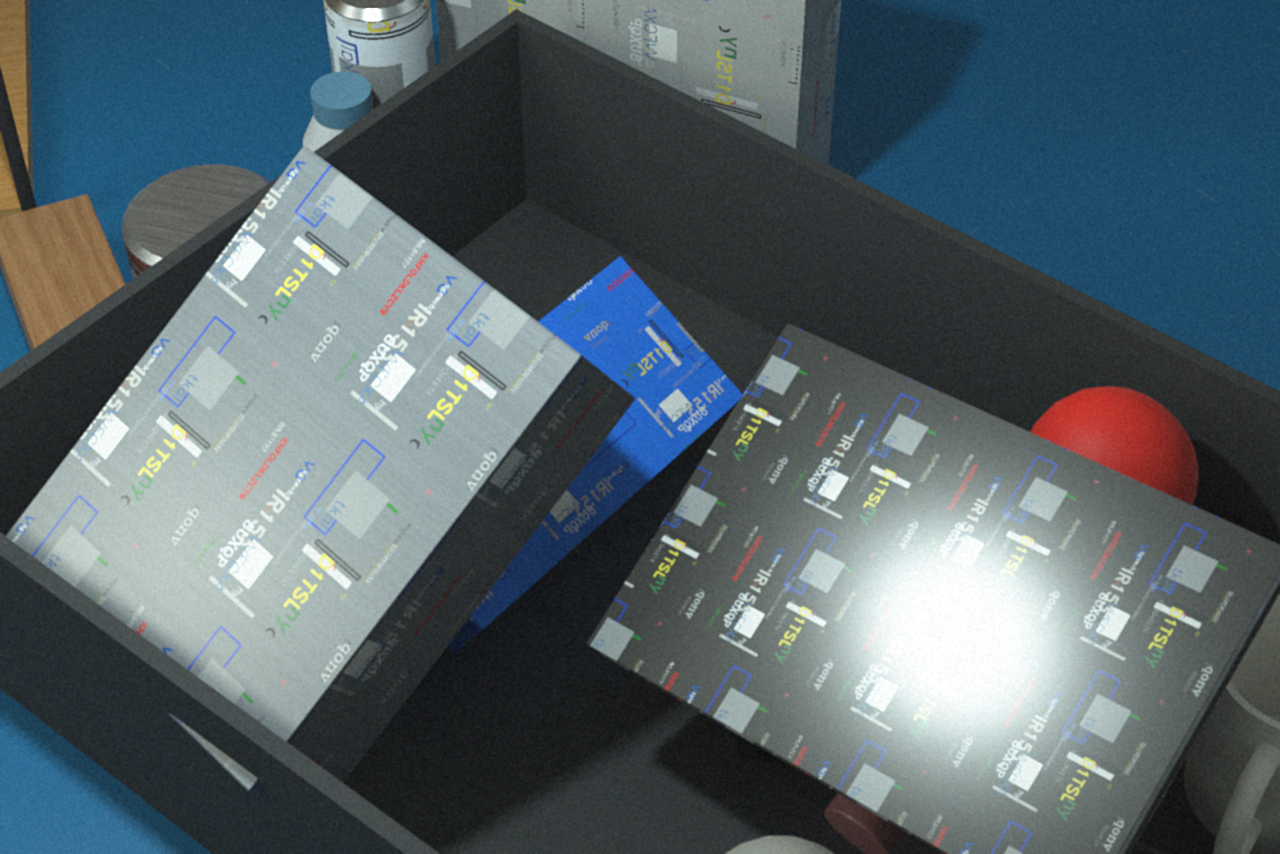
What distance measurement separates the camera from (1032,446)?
86.3cm

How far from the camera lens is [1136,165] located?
1235mm

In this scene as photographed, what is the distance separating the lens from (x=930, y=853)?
0.927m

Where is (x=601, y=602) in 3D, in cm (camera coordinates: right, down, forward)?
(-1.8, 8.0, 101.9)

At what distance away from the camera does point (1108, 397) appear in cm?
93.7

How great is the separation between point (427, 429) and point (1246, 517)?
378 mm

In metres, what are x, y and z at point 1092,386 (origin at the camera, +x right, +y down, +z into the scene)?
(0.204, -0.018, 1.009)

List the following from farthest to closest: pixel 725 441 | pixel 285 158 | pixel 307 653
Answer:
pixel 285 158
pixel 725 441
pixel 307 653

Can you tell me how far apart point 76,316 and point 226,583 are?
28.1cm

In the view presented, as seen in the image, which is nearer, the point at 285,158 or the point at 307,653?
the point at 307,653

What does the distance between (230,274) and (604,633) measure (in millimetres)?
210

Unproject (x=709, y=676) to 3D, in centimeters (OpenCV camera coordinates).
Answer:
(2.7, 9.8, 87.7)

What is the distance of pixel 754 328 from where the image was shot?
1.142 m

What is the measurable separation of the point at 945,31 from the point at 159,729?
26.40 inches

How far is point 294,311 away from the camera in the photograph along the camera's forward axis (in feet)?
2.935

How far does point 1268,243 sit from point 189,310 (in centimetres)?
58.9

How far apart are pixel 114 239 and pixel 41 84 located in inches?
5.80

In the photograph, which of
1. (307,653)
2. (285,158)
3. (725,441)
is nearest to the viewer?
(307,653)

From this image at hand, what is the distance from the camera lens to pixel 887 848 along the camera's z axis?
85.2 cm

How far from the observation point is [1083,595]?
0.831 m

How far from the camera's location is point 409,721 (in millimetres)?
974

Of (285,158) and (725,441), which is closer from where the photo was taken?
(725,441)
